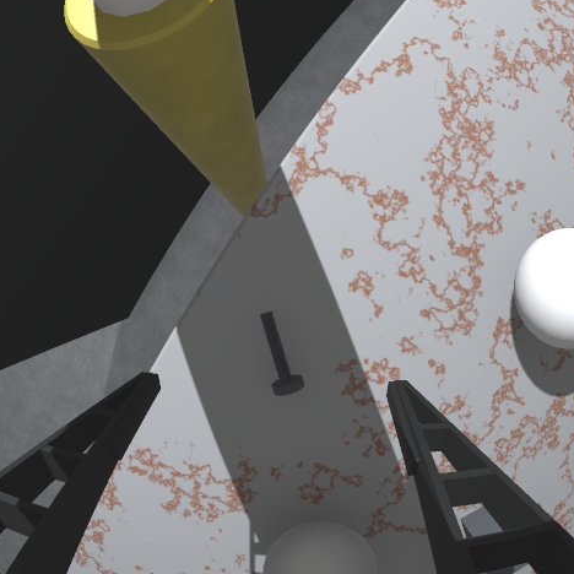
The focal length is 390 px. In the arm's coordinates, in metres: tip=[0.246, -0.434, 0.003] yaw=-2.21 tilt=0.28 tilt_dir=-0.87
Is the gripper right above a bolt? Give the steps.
Bolt: at (286, 379)
Going straight down, the gripper lands at: (274, 339)
Error right in the picture ≈ 0.005 m
Error up in the picture ≈ -0.018 m
Picture right, in the arm's axes = (cos(yaw), sin(yaw)) = (cos(-2.21), sin(-2.21)) = (-0.597, -0.803)
Picture up, in the arm's axes = (-sin(yaw), cos(yaw)) = (0.803, -0.597)
Move = error right * picture right + error up * picture up = 0.005 * (-0.597, -0.803) + (-0.018) * (0.803, -0.597) = (-0.017, 0.007) m
Target = tip + move = (0.246, -0.434) + (-0.017, 0.007) = (0.229, -0.427) m
Distance to move = sqrt((-0.017)^2 + 0.007^2) = 0.018 m
Lined up (within 0.02 m)? 0.018 < 0.02, so yes
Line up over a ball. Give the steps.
Ball: at (569, 288)
Going straight down, the gripper lands at: (274, 339)
Error right in the picture ≈ 0.116 m
Error up in the picture ≈ 0.027 m
Picture right, in the arm's axes = (cos(yaw), sin(yaw)) = (cos(-2.21), sin(-2.21)) = (-0.597, -0.803)
Picture up, in the arm's axes = (-sin(yaw), cos(yaw)) = (0.803, -0.597)
Move = error right * picture right + error up * picture up = 0.116 * (-0.597, -0.803) + 0.027 * (0.803, -0.597) = (-0.048, -0.109) m
Target = tip + move = (0.246, -0.434) + (-0.048, -0.109) = (0.198, -0.543) m
Distance to move = sqrt((-0.048)^2 + (-0.109)^2) = 0.119 m
Lined up already (within 0.02 m)? 0.119 >= 0.02, so no
